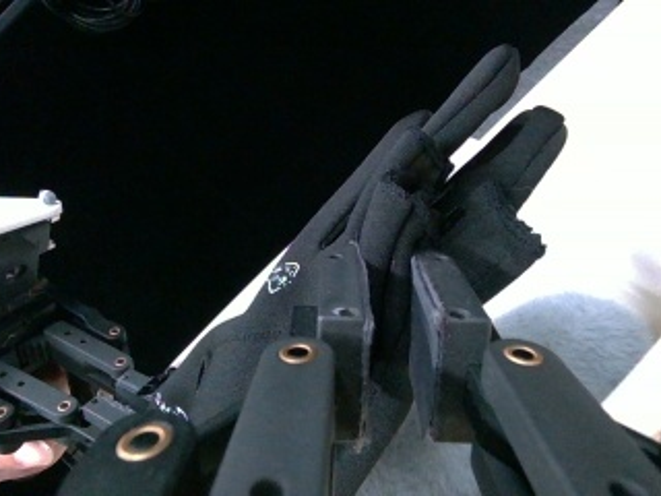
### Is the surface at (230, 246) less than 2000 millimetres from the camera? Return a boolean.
True

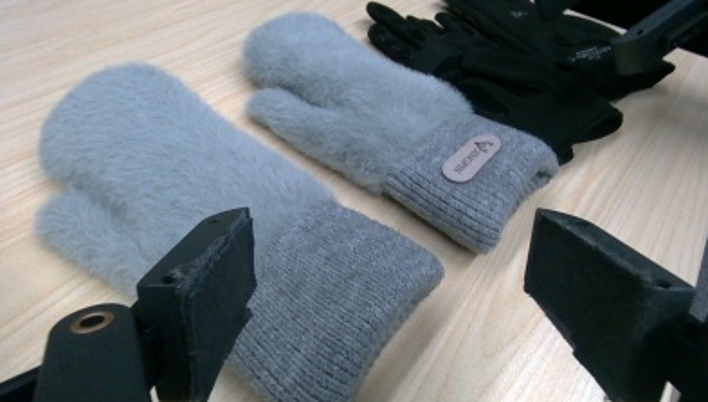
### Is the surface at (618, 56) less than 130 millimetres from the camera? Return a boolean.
False

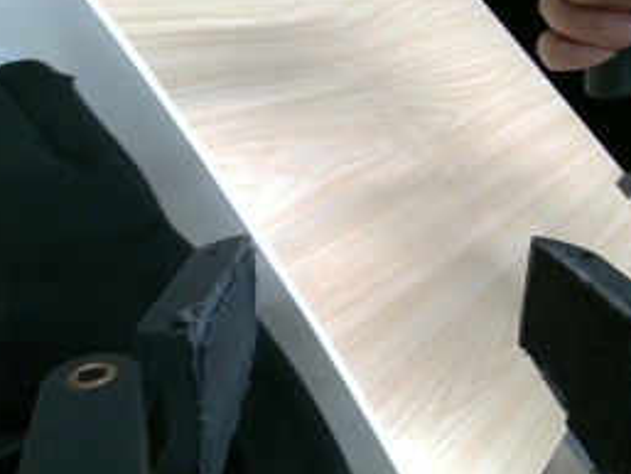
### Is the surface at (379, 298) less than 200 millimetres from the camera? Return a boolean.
False

